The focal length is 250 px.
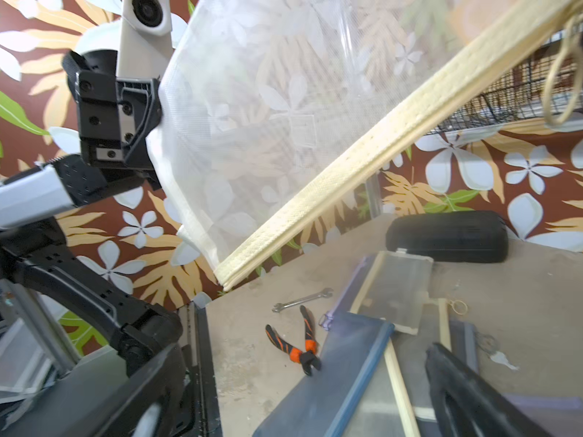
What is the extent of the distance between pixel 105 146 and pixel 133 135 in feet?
0.110

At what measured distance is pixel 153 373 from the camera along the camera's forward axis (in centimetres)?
8.0

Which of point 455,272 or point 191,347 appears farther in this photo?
point 191,347

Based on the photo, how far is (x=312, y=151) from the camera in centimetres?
13.1

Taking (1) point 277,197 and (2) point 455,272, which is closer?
(1) point 277,197

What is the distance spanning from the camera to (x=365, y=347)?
370 millimetres

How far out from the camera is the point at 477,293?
17.58 inches

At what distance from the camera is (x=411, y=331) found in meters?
0.387

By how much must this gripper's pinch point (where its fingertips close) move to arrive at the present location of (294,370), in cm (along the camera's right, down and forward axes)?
(0.1, 19.5, 33.1)

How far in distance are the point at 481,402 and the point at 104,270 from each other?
2.611 feet

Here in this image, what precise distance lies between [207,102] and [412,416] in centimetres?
35.9

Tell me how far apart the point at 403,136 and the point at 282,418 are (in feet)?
1.321

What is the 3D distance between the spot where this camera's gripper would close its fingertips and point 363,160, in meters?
0.083

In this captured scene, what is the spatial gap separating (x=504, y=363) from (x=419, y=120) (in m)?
0.397

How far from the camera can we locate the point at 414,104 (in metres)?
0.099

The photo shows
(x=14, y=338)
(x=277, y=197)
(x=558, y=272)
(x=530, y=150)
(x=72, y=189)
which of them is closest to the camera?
(x=277, y=197)

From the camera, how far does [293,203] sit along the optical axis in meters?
0.135

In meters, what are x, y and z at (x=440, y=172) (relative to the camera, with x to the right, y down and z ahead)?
(0.430, -0.123, 0.683)

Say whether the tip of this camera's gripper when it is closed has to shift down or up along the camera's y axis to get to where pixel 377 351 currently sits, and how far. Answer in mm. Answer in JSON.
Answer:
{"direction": "down", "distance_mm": 130}

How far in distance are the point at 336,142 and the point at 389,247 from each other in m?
0.554

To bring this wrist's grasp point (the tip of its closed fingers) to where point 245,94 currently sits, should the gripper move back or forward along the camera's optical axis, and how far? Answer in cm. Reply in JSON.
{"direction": "forward", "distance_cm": 4.8}

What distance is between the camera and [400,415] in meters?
0.282

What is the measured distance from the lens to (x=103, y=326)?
1.323 ft

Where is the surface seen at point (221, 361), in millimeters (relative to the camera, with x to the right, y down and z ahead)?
(-139, 266, 500)

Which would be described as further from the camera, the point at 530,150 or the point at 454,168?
the point at 454,168

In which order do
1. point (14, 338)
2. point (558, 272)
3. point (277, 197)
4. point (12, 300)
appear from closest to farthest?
point (277, 197), point (558, 272), point (12, 300), point (14, 338)

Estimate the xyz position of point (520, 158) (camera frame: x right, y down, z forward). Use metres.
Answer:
(0.496, -0.122, 0.503)
